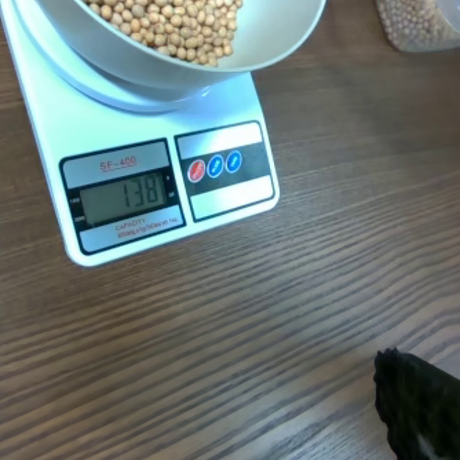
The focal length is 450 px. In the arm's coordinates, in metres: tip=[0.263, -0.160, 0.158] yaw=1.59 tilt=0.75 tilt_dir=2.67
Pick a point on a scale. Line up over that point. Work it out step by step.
Scale: at (159, 159)
Spot straight below the gripper: (55, 325)
Gap right in the image ≈ 0.052 m
Gap up in the image ≈ 0.098 m
Image right, in the arm's axes = (cos(yaw), sin(yaw)) = (cos(1.59), sin(1.59)) = (-0.019, 1.000)
Image up, in the arm's axes = (-sin(yaw), cos(yaw)) = (-1.000, -0.019)
Move = gap right * image right + gap up * image up = 0.052 * (-0.019, 1.000) + 0.098 * (-1.000, -0.019) = (-0.099, 0.050) m
Target = tip + move = (0.263, -0.160) + (-0.099, 0.050) = (0.164, -0.110) m
Length of the move = sqrt((-0.099)^2 + 0.050^2) = 0.111 m
Lined up before moving (within 0.02 m)? 0.111 >= 0.02, so no
